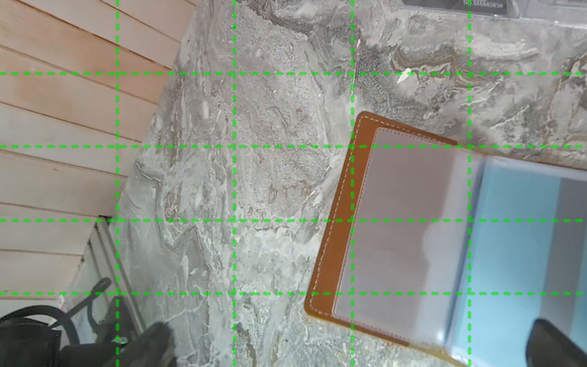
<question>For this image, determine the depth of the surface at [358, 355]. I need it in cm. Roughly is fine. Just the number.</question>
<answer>24</answer>
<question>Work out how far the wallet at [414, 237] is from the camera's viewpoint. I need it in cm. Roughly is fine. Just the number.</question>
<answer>19</answer>
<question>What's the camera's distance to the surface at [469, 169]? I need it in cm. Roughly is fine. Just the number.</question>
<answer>18</answer>
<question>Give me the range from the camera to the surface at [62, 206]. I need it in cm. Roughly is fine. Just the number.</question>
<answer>69</answer>
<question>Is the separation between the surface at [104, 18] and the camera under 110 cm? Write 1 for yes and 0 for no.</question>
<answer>1</answer>
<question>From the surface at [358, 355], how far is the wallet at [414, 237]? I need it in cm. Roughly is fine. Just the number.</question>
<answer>9</answer>
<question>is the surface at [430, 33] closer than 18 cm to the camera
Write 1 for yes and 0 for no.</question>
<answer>0</answer>
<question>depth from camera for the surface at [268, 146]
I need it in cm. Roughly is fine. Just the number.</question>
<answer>36</answer>
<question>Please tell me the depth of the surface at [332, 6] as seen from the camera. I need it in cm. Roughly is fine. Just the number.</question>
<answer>32</answer>
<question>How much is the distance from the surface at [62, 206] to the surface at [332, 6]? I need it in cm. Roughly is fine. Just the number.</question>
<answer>58</answer>
